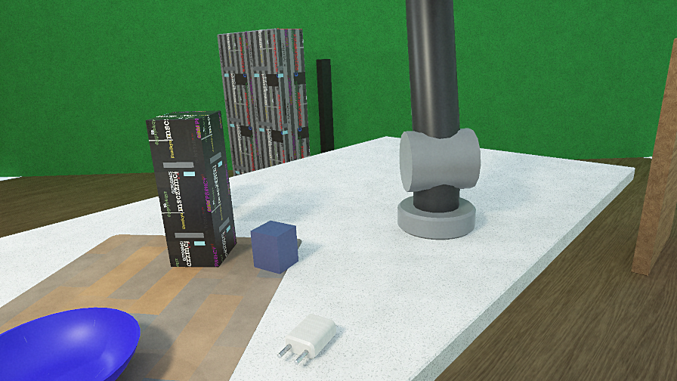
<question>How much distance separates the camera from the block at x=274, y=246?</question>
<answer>55.5 cm</answer>
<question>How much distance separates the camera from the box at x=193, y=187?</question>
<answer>55.5 cm</answer>
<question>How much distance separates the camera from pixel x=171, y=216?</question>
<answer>57.1 cm</answer>
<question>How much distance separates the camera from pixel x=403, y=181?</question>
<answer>69.0 cm</answer>
